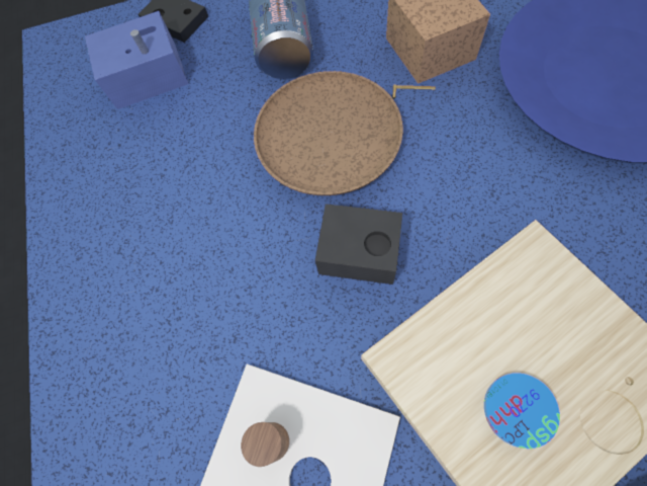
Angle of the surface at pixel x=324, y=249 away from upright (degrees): 90°
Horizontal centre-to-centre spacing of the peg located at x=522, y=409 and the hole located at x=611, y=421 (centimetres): 6.7cm
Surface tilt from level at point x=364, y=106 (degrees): 1°
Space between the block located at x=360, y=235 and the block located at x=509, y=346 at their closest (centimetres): 3.6cm
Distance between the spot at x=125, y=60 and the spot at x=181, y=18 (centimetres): 11.1cm
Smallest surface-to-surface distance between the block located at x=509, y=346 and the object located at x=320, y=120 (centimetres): 12.8cm
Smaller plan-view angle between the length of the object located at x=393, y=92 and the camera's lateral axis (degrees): 6°
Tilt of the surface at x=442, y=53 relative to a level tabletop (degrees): 90°
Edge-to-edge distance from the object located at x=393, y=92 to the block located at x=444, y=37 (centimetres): 0.5cm
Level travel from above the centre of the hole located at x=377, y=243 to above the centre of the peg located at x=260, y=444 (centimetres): 18.5cm
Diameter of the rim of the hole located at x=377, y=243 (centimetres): 2.4cm
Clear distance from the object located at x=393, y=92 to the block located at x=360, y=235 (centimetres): 16.0cm
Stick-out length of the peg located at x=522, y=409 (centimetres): 0.7cm
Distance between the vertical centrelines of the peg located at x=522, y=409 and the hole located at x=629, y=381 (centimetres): 8.9cm
